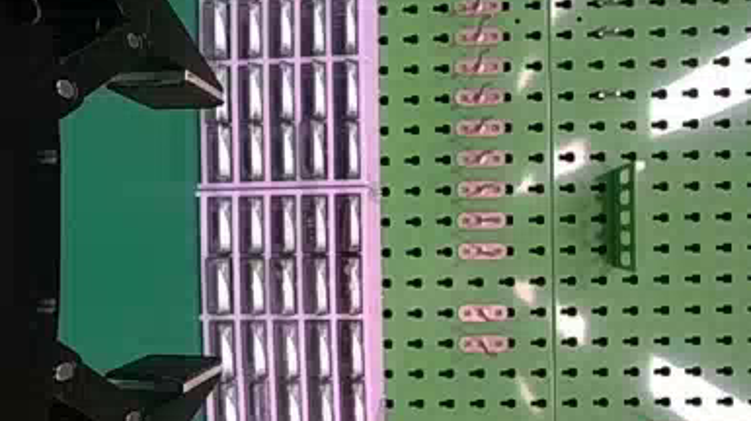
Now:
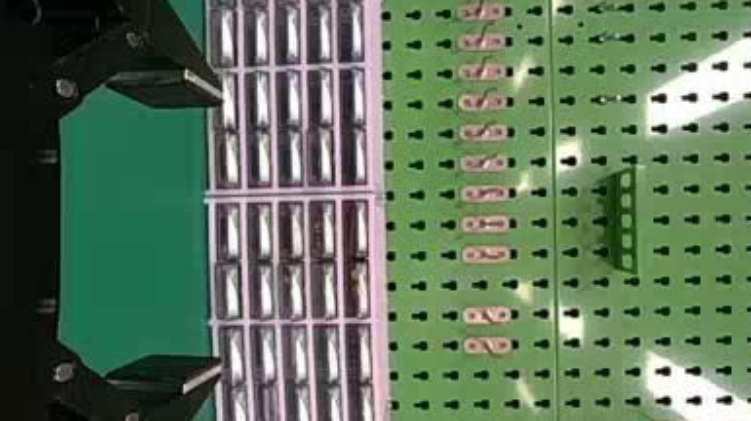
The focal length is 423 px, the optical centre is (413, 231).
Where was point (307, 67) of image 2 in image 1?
[300, 59]
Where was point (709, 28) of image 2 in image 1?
[710, 22]
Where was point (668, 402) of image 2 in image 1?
[667, 403]
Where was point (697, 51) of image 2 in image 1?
[698, 46]
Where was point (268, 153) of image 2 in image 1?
[260, 145]
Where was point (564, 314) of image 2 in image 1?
[562, 313]
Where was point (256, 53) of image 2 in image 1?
[249, 45]
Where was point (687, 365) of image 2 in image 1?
[687, 365]
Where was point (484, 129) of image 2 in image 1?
[481, 125]
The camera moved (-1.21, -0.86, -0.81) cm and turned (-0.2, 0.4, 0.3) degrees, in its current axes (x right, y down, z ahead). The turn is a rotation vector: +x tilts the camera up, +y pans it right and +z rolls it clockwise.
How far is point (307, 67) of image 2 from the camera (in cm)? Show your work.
In image 1: (300, 59)
Lens distortion: small
With the camera's turn undone = (300, 59) rotated by (0.2, -0.4, -0.3) degrees = (296, 58)
Parallax in x = 296 - 307 = -11 px
Pixels from centre = 296 - 413 = -117 px
Depth = (focal length × move right - pixels from centre × move ahead) / parallax = (423 × (-1.21) - (-117) × (-0.81)) / (-11) = (-511.83 - 94.77) / (-11) = -606.6 / (-11) = 55.1 cm
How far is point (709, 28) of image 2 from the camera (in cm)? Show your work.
In image 1: (710, 22)
Lens distortion: small
With the camera's turn undone = (710, 22) rotated by (0.2, -0.4, -0.3) degrees = (705, 20)
Parallax in y = 20 - 28 = -8 px, too small to triangulate
Depth by eye ≈ 67.5 cm
